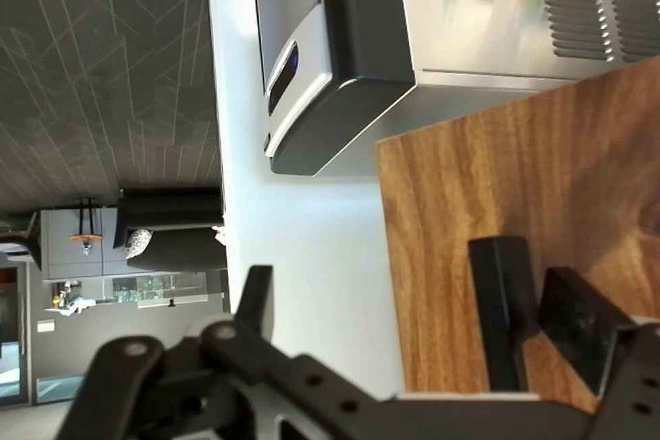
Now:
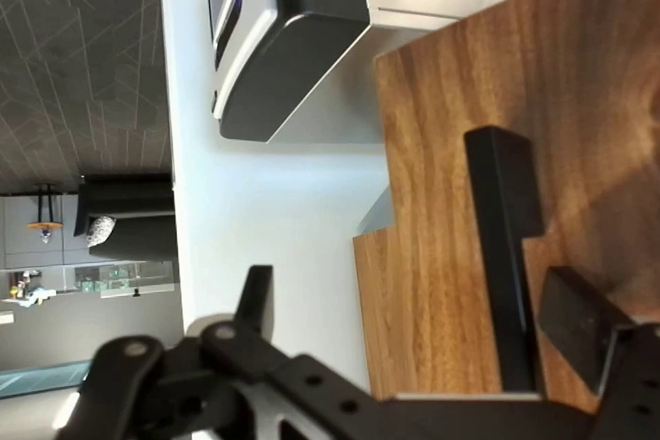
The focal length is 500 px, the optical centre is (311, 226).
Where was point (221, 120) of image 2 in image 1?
[273, 159]
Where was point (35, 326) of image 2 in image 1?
[75, 334]
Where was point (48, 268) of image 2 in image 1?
[88, 278]
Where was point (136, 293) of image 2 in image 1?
[171, 304]
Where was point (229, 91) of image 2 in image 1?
[282, 136]
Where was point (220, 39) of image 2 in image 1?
[273, 87]
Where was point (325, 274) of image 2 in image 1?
[365, 296]
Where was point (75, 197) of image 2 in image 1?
[114, 210]
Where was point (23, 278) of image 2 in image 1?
[64, 288]
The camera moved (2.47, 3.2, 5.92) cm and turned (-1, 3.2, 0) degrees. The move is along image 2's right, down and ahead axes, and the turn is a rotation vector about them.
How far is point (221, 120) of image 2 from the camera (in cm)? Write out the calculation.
In image 1: (273, 159)
Lens distortion: small
With the camera's turn undone = (273, 159) rotated by (1, -3.2, 0) degrees = (245, 150)
Disparity in y = 150 - 120 = 30 px
Pixels from centre = 150 - 226 = -76 px
Depth = (focal length × move down - pixels from centre × move ahead) / disparity = (500 × 3.2 - (-76) × 5.92) / 30 = (1600 - (-449.92)) / 30 = 2049.92 / 30 = 68.3 cm
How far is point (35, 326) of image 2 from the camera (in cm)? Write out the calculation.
In image 1: (75, 334)
Lens distortion: small
With the camera's turn undone = (75, 334) rotated by (1, -3.2, 0) degrees = (41, 328)
Disparity in x = 41 - 35 = 6 px, too small to triangulate
Estimated depth ≈ 529.2 cm
